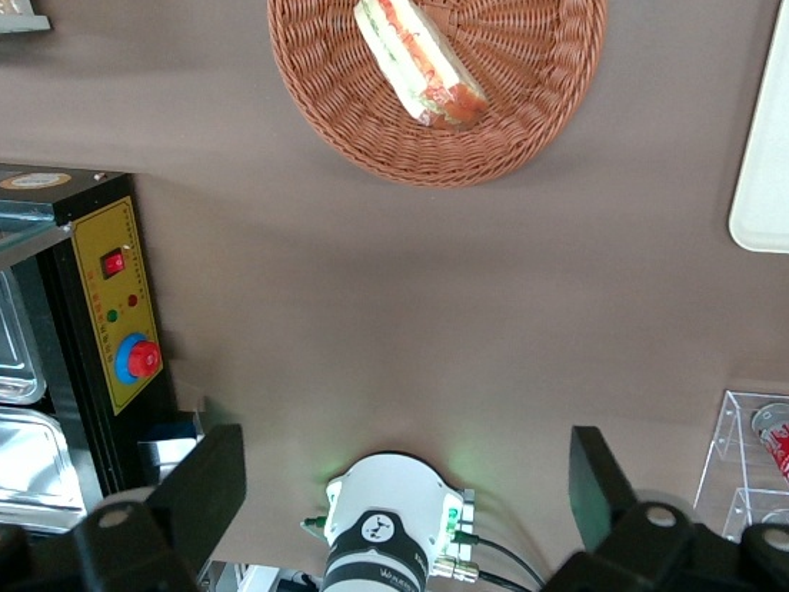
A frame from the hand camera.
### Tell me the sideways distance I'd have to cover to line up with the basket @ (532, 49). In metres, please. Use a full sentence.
To line the gripper up with the basket @ (532, 49), it needs to move 0.089 metres right.

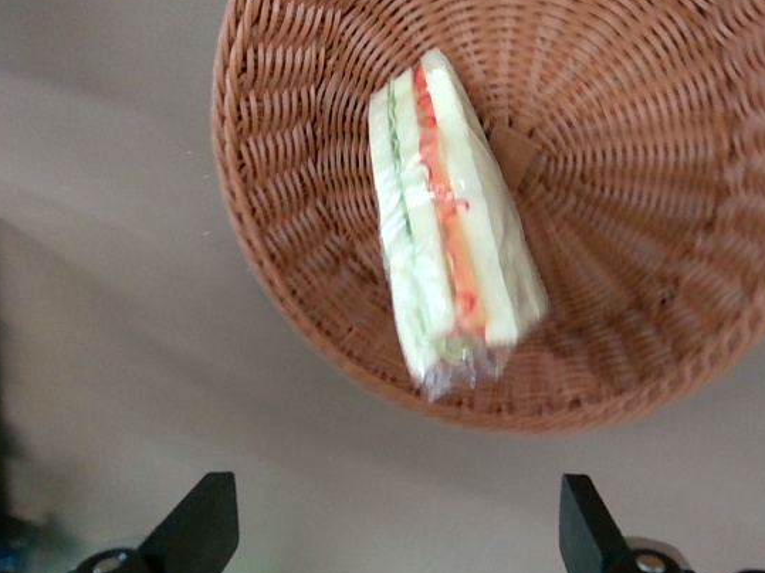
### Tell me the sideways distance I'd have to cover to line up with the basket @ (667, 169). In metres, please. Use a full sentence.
To line the gripper up with the basket @ (667, 169), it needs to move 0.127 metres right.

